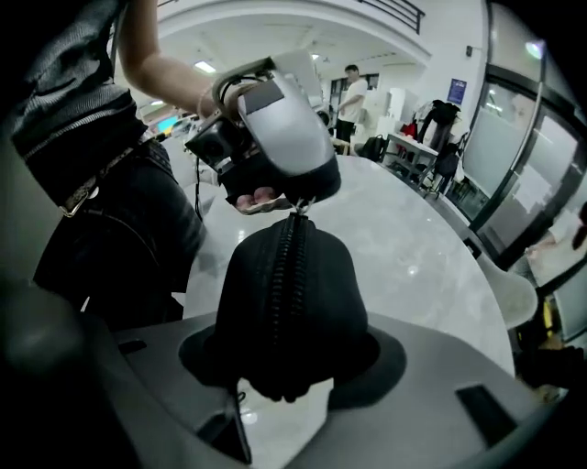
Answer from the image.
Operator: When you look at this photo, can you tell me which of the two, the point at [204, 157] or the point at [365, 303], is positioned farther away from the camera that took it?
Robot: the point at [365, 303]
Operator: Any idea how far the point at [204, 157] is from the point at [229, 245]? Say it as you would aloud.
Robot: sixteen centimetres
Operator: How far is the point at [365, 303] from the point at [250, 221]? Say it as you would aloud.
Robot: twenty-five centimetres
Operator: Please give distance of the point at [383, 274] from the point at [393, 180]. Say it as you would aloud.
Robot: forty-two centimetres
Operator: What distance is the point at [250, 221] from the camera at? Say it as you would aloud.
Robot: twenty-eight centimetres
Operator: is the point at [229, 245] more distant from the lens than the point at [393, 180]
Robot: no
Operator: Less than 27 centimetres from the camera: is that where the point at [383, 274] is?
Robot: yes
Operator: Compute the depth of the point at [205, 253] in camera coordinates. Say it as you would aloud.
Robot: twenty-two centimetres
